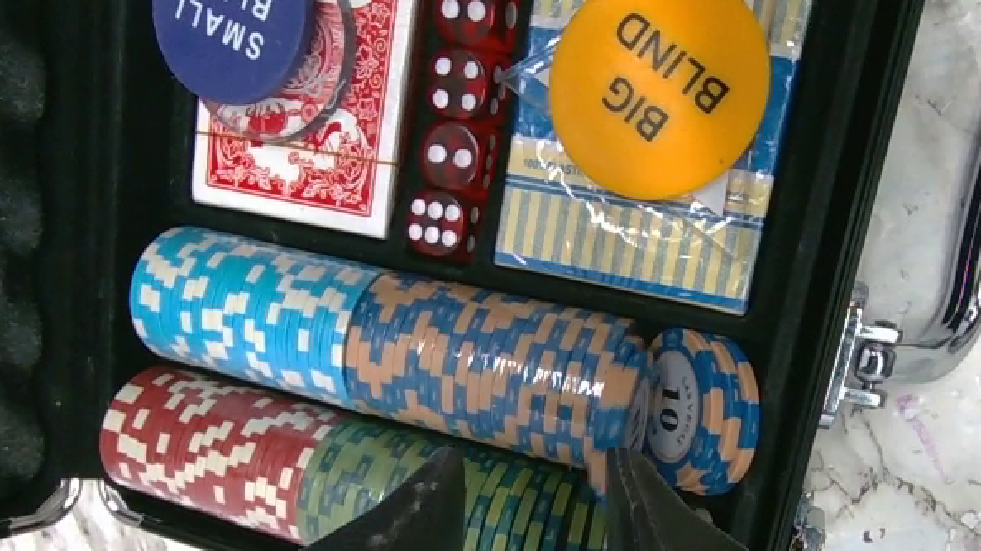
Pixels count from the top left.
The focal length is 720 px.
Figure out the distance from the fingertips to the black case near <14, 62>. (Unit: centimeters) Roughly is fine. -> 18
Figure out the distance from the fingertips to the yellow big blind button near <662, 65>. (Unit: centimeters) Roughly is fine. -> 9
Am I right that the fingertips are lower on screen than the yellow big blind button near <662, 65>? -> yes
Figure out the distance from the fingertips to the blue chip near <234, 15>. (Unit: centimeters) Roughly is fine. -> 14
